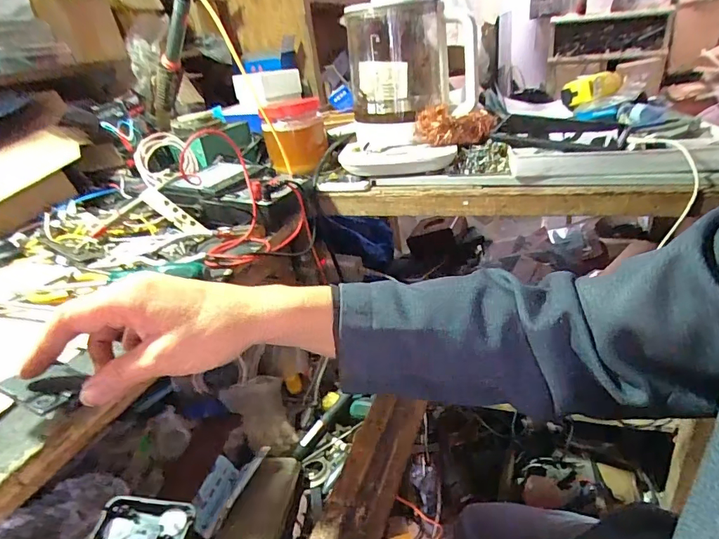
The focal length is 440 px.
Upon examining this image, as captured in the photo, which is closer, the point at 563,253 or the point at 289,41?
the point at 563,253

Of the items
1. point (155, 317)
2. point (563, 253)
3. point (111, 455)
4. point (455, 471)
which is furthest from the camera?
point (455, 471)

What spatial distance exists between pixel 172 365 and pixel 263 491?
0.20 m

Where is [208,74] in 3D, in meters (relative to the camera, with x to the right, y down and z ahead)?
(-0.347, -0.452, 1.048)

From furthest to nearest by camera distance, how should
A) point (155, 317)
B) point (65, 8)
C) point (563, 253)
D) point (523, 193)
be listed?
point (563, 253), point (65, 8), point (523, 193), point (155, 317)

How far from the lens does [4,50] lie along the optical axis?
574 millimetres

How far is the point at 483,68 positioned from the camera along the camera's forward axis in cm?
251.1

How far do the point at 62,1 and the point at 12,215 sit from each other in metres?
0.31

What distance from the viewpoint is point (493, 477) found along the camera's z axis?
982 mm

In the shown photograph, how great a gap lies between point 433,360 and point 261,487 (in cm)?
22.3

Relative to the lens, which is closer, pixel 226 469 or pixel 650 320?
pixel 650 320

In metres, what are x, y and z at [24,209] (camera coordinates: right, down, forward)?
(-0.448, -0.081, 0.624)

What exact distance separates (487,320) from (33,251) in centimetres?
55.0

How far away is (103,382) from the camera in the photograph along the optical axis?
305mm

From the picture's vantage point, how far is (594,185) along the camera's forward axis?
51.1 centimetres

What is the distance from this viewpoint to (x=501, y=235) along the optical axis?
3.270ft

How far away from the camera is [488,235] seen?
39.46 inches

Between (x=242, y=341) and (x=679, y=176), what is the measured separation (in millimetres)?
503

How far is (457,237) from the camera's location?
3.301 ft

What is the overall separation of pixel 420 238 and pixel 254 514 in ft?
2.31

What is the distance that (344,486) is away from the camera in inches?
13.49

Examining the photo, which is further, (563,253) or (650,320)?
(563,253)

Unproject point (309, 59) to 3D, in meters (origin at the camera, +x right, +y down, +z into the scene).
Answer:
(-0.120, -0.515, 1.095)
